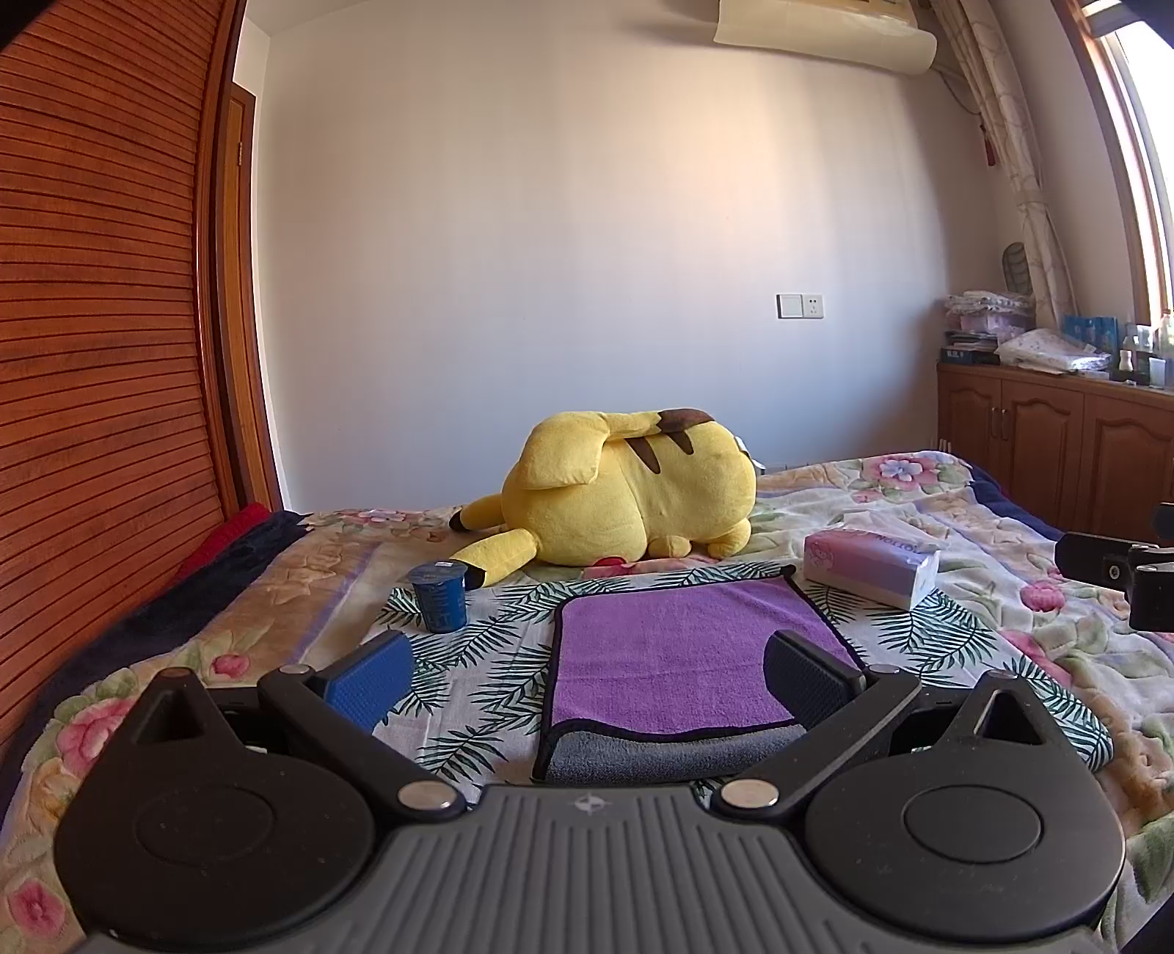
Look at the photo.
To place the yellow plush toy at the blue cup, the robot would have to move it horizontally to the left in the image.
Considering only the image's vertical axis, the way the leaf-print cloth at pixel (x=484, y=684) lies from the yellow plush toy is down.
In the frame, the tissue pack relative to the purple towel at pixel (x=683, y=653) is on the right.
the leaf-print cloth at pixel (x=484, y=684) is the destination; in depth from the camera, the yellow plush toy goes closer
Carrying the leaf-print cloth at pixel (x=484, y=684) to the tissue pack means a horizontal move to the right in the frame.
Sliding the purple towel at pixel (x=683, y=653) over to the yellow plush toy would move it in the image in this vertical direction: up.
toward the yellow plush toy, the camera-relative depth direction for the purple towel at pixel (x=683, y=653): farther
